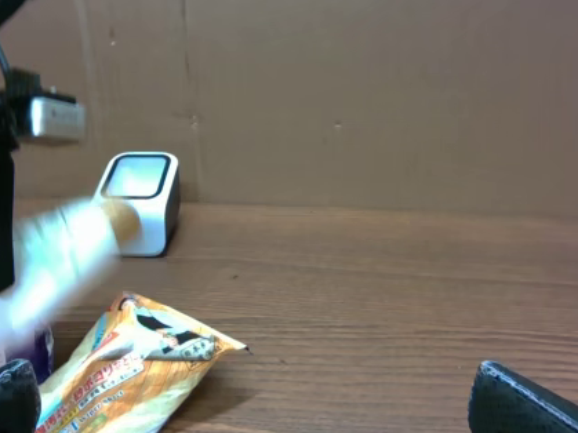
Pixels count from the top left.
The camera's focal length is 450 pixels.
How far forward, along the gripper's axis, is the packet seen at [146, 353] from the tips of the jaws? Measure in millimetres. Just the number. 161
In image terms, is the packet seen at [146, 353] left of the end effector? Yep.
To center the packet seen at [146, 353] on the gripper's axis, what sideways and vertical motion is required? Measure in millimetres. left by 70, down by 132
